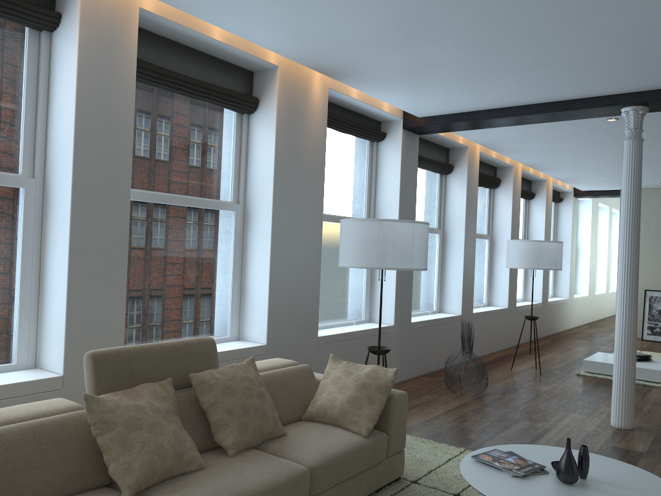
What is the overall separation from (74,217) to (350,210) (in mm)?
3415

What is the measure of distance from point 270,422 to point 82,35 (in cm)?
253

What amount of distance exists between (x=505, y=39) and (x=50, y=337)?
11.7ft

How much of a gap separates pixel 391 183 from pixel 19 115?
13.1ft

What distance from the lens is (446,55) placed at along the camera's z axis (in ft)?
14.2

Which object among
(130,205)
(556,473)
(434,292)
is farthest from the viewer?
(434,292)

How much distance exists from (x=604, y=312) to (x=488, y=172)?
8291 millimetres

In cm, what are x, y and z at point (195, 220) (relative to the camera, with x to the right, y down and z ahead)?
(-107, -22, 456)

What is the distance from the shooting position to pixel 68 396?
340 centimetres

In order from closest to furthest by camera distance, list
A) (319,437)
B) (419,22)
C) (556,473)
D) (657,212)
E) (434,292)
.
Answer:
(556,473) < (319,437) < (419,22) < (434,292) < (657,212)

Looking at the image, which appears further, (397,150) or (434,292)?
(434,292)

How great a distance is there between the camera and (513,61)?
14.4 feet

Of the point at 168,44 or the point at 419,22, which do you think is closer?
the point at 419,22

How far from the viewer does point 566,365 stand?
810cm

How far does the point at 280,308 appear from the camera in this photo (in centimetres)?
490

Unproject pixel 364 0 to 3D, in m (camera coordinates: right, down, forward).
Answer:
(0.20, -1.49, 3.46)

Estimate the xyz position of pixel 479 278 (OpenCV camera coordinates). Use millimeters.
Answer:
(2401, 484, 9236)

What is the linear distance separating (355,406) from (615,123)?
4644mm

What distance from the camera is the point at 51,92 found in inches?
140

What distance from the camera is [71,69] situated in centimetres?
342

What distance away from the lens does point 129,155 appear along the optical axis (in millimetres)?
3680

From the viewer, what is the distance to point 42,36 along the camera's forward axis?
355cm

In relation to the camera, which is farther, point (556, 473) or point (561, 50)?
point (561, 50)
